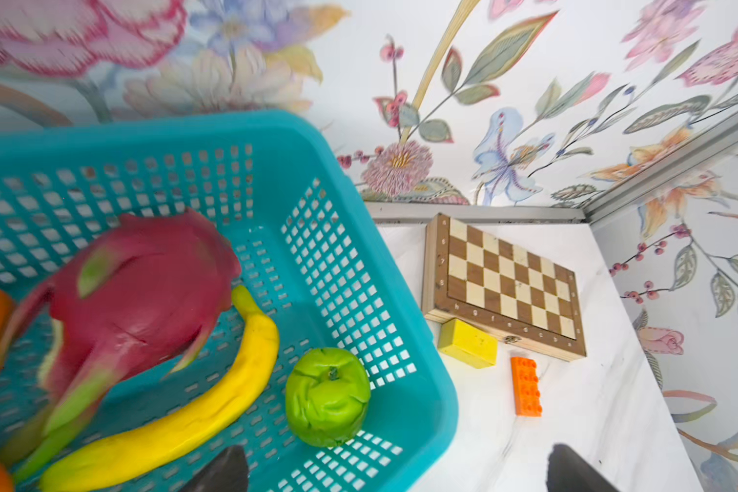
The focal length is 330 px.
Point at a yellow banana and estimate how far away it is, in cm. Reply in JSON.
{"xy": [127, 454], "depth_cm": 20.1}
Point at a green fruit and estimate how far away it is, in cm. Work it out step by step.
Position in the image: (329, 383)
Edge pixels: (285, 397), (370, 397)
Size in the image = 370 - 285 = 85 px
Actual size ~ 6.0 cm
Depth = focal length * actual size / size in the image = 330 * 6.0 / 85 = 23.3 cm
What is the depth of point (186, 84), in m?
0.236
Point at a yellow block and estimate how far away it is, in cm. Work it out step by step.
Position in the image: (466, 342)
Edge pixels: (440, 331), (496, 357)
Size in the image = sqrt((496 - 440)**2 + (357 - 331)**2) = 62 px
Actual size ~ 6.8 cm
Depth = focal length * actual size / size in the image = 330 * 6.8 / 62 = 36.2 cm
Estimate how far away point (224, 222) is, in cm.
29.2
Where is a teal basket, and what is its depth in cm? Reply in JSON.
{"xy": [30, 194], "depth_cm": 18.6}
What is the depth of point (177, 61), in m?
0.222
